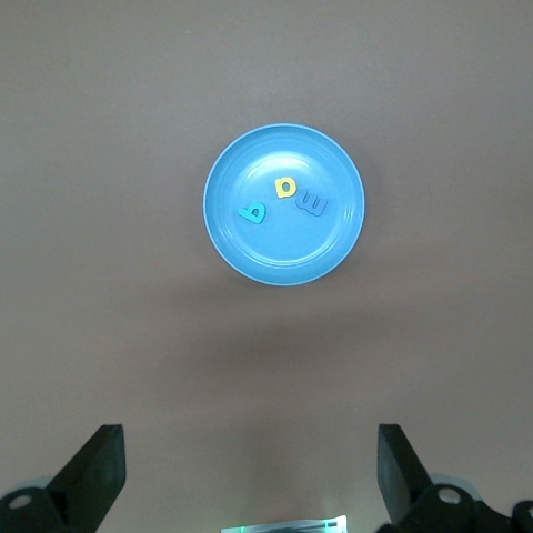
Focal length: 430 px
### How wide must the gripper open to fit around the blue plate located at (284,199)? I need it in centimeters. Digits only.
19.7

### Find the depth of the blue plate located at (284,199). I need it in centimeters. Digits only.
54.3

